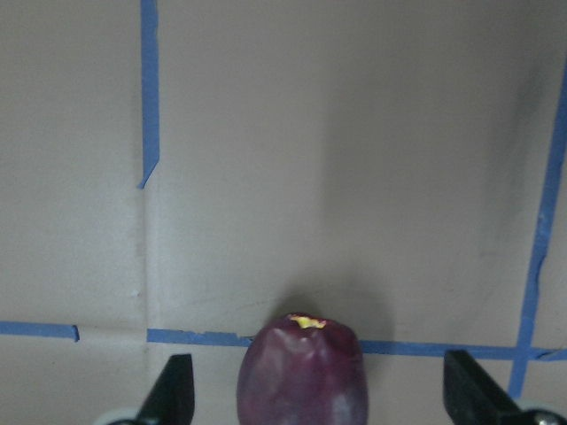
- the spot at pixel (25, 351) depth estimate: 10.9 inches.
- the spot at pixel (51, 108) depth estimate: 9.5 inches.
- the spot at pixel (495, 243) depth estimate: 10.1 inches.
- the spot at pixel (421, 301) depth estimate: 10.5 inches.
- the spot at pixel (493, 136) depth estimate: 9.5 inches.
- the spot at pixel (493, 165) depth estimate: 9.7 inches.
